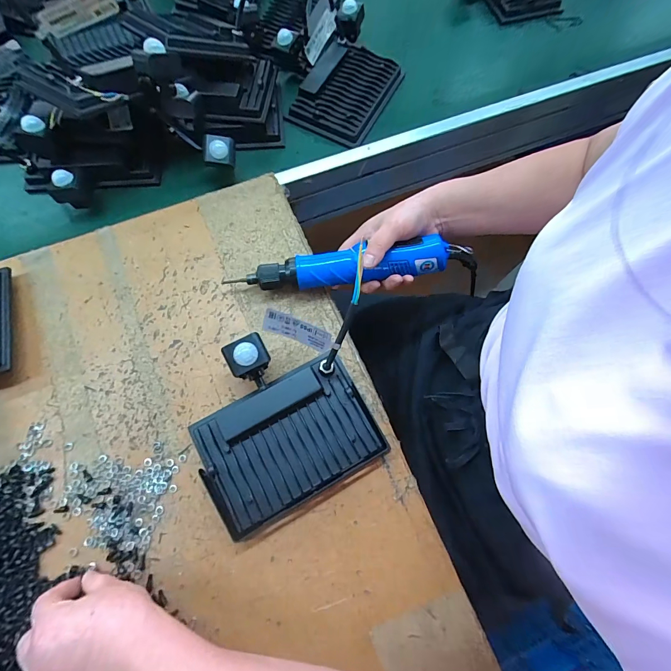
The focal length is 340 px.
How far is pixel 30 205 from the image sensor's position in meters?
0.490

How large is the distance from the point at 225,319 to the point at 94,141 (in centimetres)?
33.0

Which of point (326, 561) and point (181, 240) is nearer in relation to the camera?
point (326, 561)

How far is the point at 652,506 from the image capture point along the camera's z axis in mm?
174

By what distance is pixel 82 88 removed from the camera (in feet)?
1.268

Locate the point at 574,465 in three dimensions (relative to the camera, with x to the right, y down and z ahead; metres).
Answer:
(0.148, 0.080, 0.213)

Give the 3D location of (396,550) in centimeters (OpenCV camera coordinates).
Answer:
(6.3, 22.3, 35.7)

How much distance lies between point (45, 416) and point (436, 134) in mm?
652

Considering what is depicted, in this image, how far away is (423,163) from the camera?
60.3cm

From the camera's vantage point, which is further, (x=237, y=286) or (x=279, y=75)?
(x=279, y=75)

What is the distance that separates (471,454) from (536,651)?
23.7cm

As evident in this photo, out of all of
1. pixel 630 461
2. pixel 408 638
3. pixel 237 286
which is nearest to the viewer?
pixel 630 461

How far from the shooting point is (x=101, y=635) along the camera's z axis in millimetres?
257

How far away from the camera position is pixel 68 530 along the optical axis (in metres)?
0.352

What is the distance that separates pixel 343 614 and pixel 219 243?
0.436 metres

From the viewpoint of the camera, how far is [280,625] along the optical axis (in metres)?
0.335

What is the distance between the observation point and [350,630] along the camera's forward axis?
1.098 ft

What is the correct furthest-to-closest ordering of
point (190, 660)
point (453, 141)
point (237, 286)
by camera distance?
point (453, 141), point (237, 286), point (190, 660)

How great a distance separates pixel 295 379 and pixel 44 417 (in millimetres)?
284

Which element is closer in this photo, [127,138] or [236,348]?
[236,348]

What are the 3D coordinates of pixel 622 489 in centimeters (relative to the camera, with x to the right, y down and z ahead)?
(15.6, 8.4, 18.8)

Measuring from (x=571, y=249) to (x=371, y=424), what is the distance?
0.794 ft

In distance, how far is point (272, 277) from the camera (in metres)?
0.409
